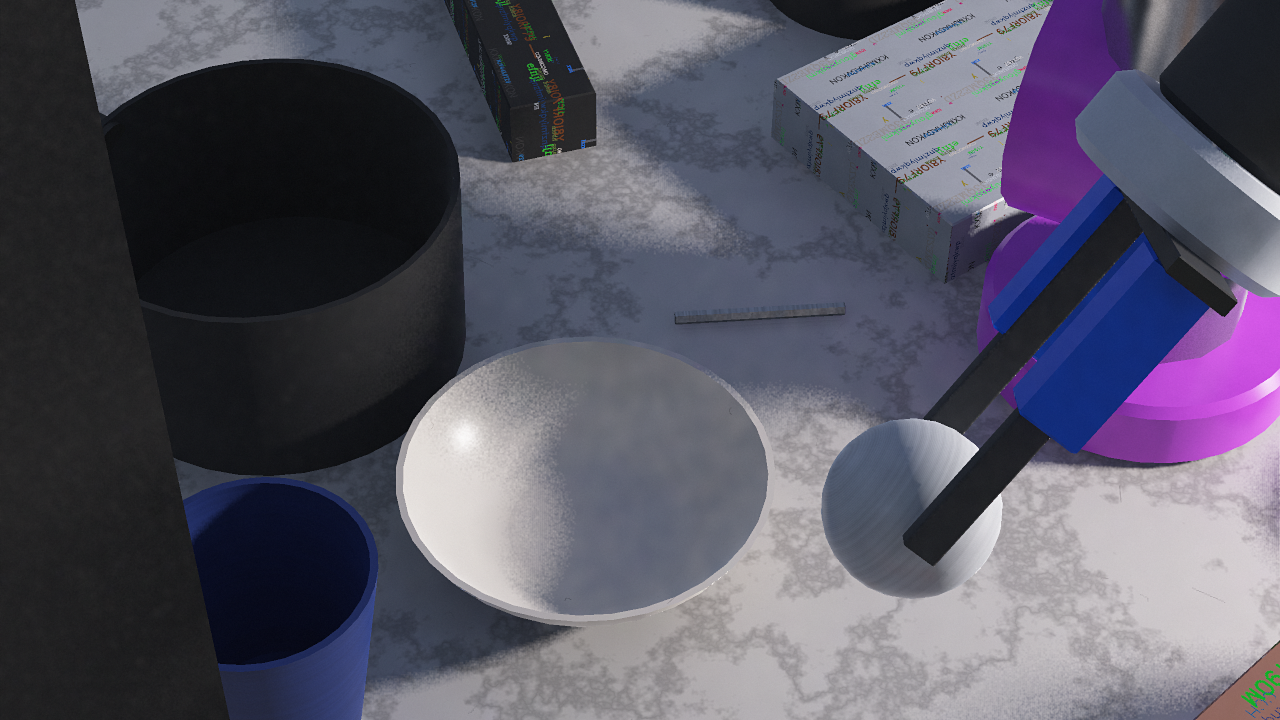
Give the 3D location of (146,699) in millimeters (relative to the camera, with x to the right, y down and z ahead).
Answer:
(-141, 97, 649)

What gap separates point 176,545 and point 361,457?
0.372 meters

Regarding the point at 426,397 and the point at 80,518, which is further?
the point at 426,397

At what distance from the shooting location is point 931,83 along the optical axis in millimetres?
1109

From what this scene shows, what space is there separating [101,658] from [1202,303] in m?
0.317

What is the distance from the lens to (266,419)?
954 mm

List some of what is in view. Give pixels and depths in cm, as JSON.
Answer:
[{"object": "ball", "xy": [893, 500], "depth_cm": 67.2}]

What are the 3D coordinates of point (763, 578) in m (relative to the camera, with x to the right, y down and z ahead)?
(0.051, 0.090, 0.942)

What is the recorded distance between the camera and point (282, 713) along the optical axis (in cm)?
82.6

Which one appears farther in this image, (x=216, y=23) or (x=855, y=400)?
(x=216, y=23)

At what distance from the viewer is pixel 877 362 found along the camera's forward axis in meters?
1.029

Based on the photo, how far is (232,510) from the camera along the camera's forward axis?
0.863 m

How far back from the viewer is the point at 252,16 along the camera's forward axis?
1.207 m

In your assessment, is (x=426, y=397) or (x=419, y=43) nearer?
(x=426, y=397)

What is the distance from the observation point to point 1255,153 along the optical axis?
0.626 meters

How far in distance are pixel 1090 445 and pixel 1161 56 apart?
0.617ft

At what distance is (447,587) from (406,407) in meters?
0.091

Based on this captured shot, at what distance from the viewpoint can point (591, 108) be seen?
1.115 m
